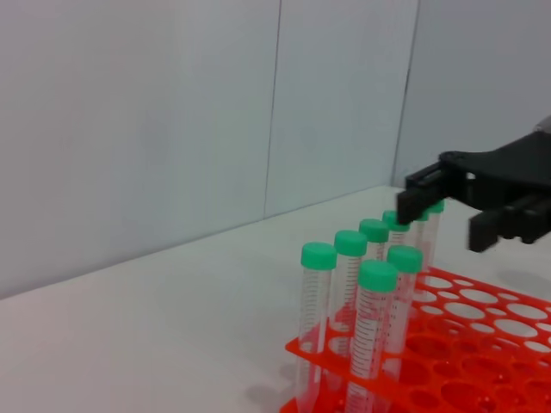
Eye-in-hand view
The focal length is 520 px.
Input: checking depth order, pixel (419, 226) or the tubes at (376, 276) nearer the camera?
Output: That would be the tubes at (376, 276).
